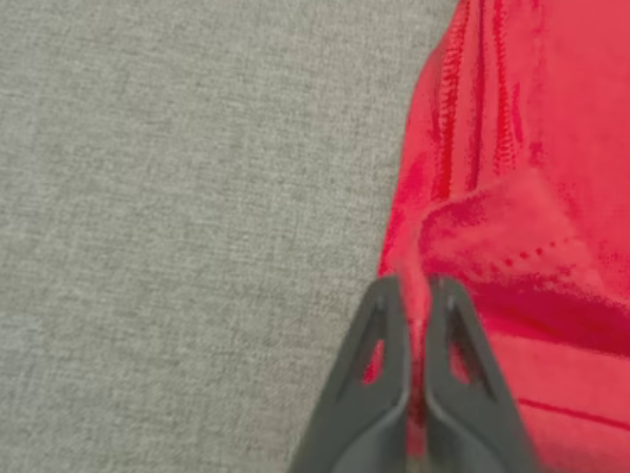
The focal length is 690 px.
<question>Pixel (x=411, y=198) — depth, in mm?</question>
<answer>I'd say 176 millimetres.</answer>
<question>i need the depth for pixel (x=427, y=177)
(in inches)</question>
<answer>Approximately 7.1 inches.</answer>
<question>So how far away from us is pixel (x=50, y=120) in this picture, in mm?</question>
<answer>That's 193 millimetres.</answer>
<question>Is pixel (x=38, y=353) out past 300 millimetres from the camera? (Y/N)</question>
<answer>N</answer>
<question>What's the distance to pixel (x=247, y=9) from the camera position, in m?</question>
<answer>It's 0.214 metres away.</answer>
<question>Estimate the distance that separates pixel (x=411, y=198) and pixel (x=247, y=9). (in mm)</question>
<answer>approx 84 millimetres</answer>
